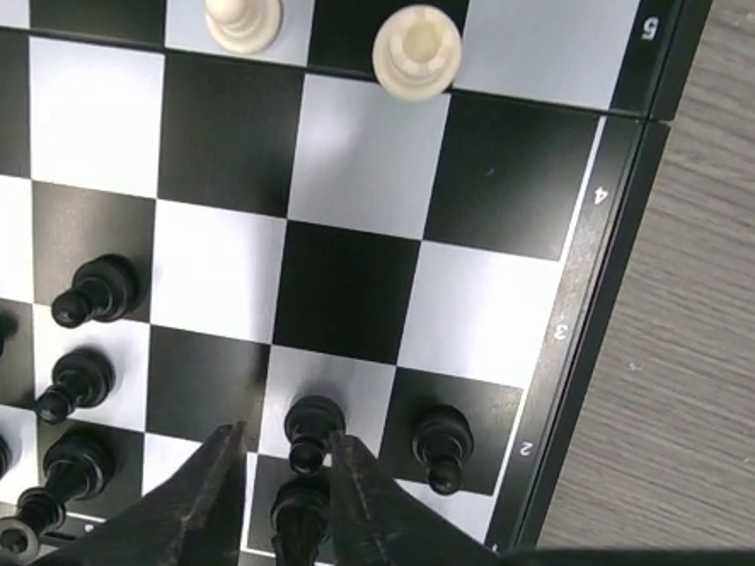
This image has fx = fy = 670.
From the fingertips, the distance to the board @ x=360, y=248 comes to 4.9 centimetres.
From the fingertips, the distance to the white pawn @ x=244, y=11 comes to 8.8 centimetres.
